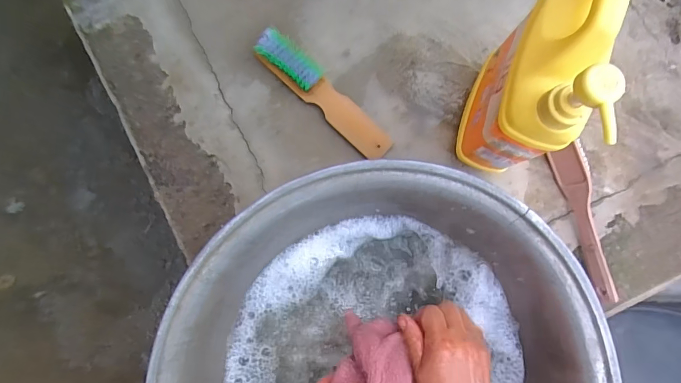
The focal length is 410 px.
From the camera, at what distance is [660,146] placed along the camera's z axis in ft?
1.70

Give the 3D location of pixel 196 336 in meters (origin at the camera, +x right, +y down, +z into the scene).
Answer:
(-0.133, 0.134, 0.377)

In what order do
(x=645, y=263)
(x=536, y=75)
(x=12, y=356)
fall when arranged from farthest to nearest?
(x=12, y=356) > (x=645, y=263) > (x=536, y=75)

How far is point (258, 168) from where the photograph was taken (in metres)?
0.52

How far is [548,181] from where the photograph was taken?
516mm

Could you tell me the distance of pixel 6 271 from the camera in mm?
842

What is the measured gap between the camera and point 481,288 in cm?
44.8

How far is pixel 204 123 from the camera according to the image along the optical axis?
518 mm

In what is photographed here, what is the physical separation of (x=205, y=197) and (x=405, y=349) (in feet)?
0.98

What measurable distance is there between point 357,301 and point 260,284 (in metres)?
0.11

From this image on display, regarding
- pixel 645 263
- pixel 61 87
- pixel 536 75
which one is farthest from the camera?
pixel 61 87

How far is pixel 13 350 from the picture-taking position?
820 mm

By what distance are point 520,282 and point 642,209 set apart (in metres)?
0.23

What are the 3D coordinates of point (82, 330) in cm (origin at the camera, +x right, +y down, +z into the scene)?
(-54.2, 29.2, 85.6)

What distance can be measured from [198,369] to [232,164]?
23.8cm

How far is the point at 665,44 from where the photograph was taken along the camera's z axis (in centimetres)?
52.9

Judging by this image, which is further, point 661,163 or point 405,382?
point 661,163

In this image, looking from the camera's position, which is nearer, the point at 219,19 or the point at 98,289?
the point at 219,19

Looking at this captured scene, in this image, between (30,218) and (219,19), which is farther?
(30,218)

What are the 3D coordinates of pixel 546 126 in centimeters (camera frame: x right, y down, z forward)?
(16.4, -5.2, 32.4)

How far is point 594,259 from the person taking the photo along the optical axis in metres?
0.48

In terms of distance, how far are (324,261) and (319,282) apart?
2.8 centimetres

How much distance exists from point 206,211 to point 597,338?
1.434ft
